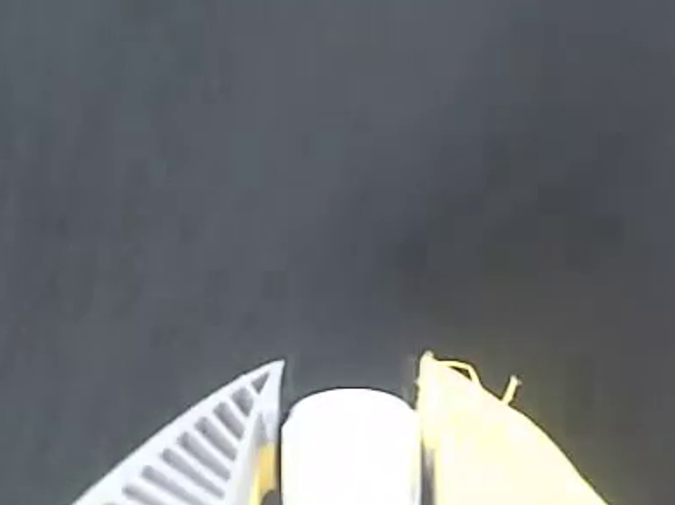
The range from the camera to the spot at pixel (x=262, y=72) is 19.9 cm.
The range from the camera to the spot at pixel (x=37, y=106) is 18.8 cm.
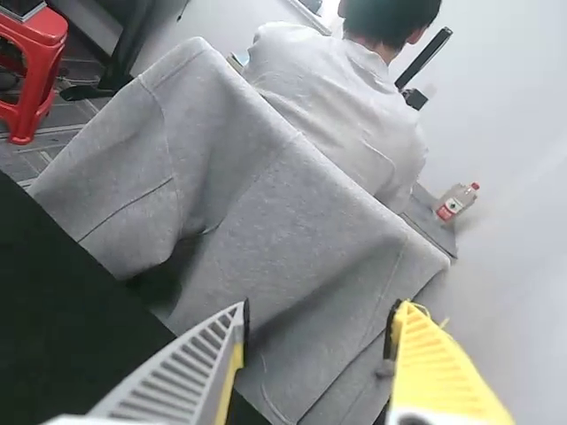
The range from the camera to the spot at pixel (x=137, y=380) is 8.3 cm.
The range from the camera to the spot at pixel (x=206, y=81) is 49.1 cm.
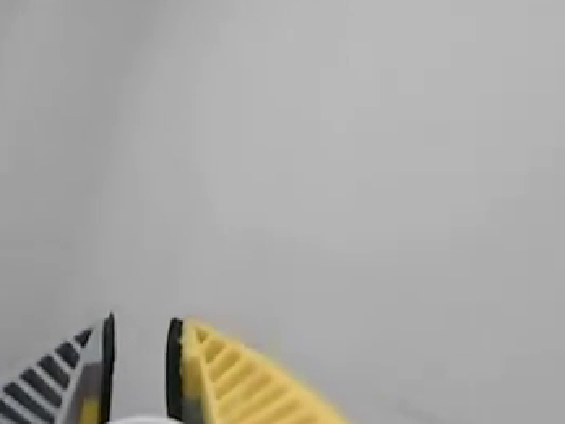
The range from the camera to the spot at pixel (x=174, y=85) is 162.4 cm.
The range from the camera to the spot at pixel (x=267, y=93) is 133.4 cm.
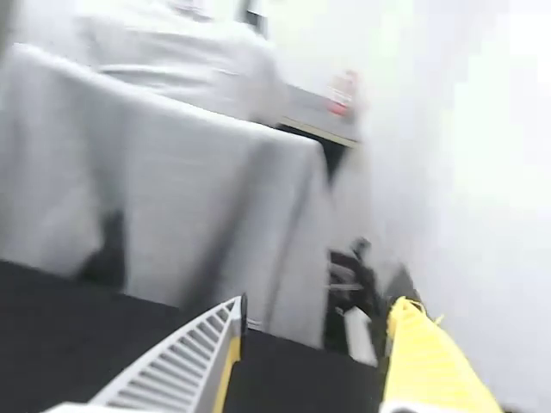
The range from the camera to the spot at pixel (x=521, y=57) is 119.6 cm.
The range from the camera to the spot at pixel (x=45, y=317) is 46.2 cm.
